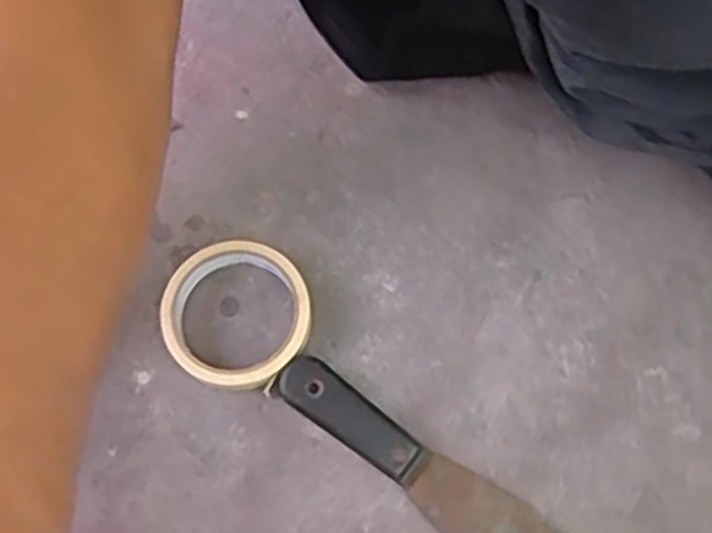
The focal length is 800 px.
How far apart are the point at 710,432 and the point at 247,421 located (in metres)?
0.294

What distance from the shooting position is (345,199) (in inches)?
22.01

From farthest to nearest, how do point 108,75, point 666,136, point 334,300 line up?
point 334,300 → point 666,136 → point 108,75

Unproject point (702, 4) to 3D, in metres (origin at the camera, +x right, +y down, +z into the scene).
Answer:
(0.139, -0.105, 0.317)

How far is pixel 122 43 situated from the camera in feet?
0.882

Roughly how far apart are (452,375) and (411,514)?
0.090 meters

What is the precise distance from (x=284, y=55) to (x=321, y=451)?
0.960ft

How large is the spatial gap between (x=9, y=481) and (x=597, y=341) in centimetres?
38.1

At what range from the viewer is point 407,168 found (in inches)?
22.25

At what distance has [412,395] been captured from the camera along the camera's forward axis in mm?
514

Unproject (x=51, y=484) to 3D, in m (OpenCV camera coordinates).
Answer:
(-0.096, 0.069, 0.257)

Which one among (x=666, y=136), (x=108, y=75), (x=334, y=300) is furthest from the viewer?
(x=334, y=300)

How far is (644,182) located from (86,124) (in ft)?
1.401

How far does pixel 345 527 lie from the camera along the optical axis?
1.601 feet

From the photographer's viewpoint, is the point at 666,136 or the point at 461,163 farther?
the point at 461,163

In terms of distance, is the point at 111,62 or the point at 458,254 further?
the point at 458,254

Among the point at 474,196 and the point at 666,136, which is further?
the point at 474,196

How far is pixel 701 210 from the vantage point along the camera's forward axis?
56.4cm

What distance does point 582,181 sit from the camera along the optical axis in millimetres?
564

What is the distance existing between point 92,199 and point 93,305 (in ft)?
0.112

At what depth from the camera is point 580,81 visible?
461mm

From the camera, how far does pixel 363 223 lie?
1.809ft

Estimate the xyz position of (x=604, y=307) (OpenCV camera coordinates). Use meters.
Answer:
(0.166, 0.027, 0.530)
